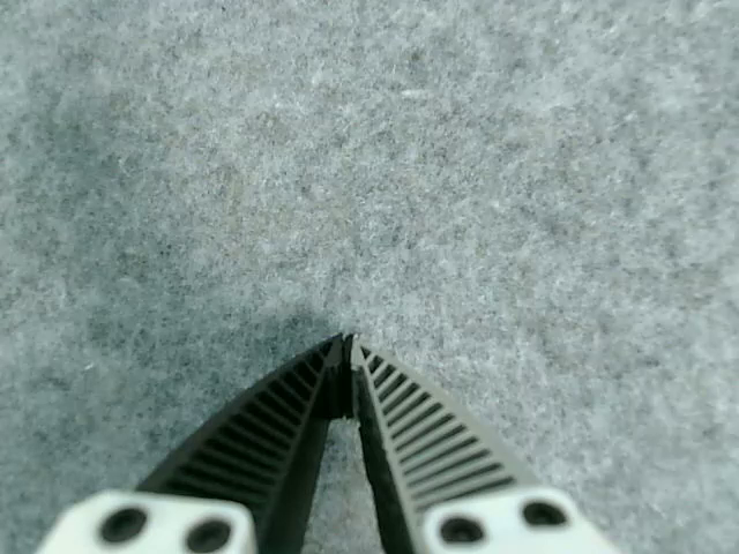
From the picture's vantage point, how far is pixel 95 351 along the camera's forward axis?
15.0cm

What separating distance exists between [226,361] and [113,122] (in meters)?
0.078

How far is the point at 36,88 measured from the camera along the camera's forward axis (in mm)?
159

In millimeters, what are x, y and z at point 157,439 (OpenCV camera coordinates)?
(-59, 44, 145)

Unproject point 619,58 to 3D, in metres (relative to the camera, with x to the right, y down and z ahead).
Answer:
(0.063, -0.056, 0.132)

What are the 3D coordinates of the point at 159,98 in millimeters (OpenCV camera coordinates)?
(-61, -53, 152)

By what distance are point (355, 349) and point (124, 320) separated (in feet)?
0.234

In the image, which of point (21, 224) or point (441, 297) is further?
point (21, 224)

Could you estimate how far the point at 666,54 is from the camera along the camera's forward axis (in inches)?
5.11

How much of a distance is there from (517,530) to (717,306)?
8.7 cm

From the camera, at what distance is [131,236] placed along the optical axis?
15.1 cm

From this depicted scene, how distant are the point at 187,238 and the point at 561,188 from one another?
10.2 cm

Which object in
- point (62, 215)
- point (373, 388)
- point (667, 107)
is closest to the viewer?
point (373, 388)

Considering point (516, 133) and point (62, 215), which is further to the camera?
point (62, 215)

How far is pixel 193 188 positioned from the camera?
0.149 meters

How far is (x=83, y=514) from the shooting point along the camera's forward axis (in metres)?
0.071

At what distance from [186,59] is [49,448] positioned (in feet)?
0.391

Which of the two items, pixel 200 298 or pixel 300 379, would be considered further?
pixel 200 298

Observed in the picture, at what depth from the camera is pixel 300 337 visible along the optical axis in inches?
5.54

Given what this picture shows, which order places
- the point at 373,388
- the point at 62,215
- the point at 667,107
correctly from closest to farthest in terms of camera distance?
the point at 373,388 < the point at 667,107 < the point at 62,215

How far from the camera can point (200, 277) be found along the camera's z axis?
147 millimetres

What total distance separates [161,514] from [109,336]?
93 mm

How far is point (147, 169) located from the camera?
152 millimetres
